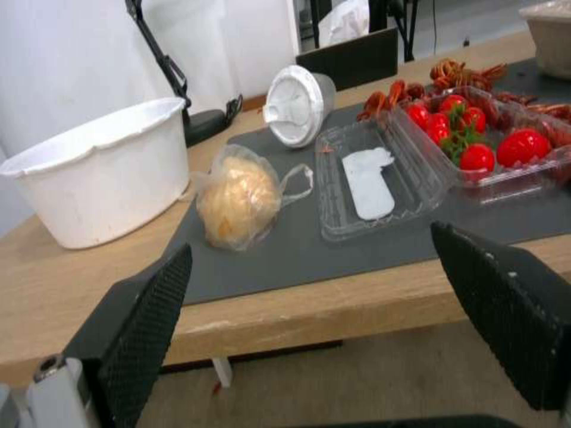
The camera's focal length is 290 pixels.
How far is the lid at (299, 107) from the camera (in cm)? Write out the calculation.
Real size ≈ 8.7 cm
Edges: (267, 97), (322, 115)
Size in the image = √((322 − 267)² + (115 − 97)²) = 58 px
Depth = focal length × real size / size in the image = 290 × 8.7 / 58 = 43.5 cm
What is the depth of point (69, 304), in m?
0.289
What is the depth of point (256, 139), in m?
0.544
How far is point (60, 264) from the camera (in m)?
0.357
